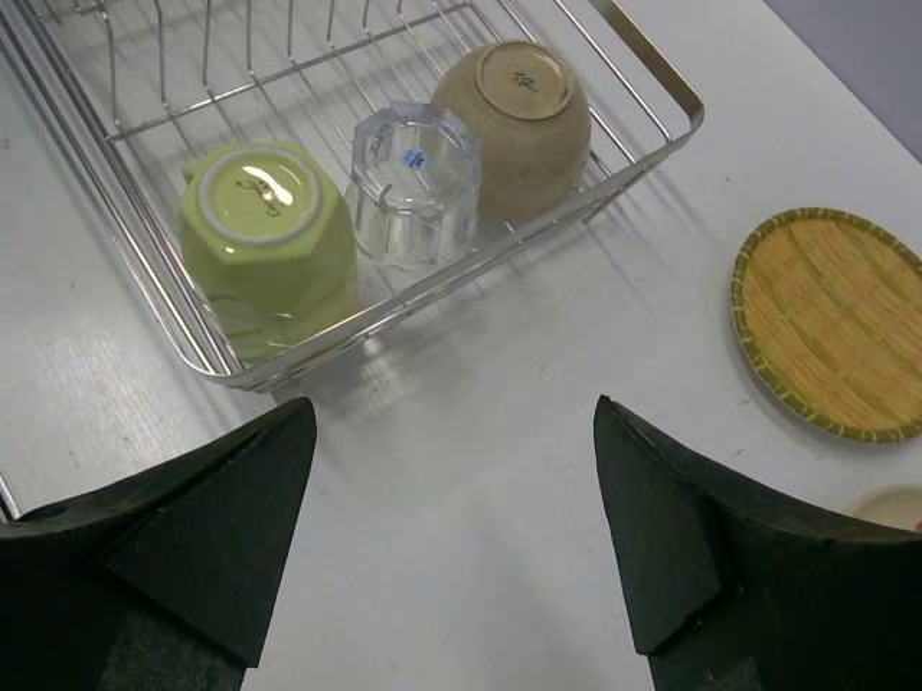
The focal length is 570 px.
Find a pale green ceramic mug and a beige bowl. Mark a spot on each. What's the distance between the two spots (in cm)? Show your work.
Pale green ceramic mug: pixel (267, 244), depth ~ 22.5 cm
Beige bowl: pixel (513, 92), depth ~ 33.4 cm
Difference across the image ~ 15.2 cm
Depth difference = 33.4 - 22.5 = 10.9 cm
Distance = sqrt(difference across the image**2 + depth difference**2) = sqrt(15.2**2 + 10.9**2) = 18.7 cm
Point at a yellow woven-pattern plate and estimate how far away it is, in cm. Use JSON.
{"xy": [827, 287], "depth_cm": 42.3}
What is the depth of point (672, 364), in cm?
39.2
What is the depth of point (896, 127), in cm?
49.5
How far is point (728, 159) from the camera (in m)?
0.461
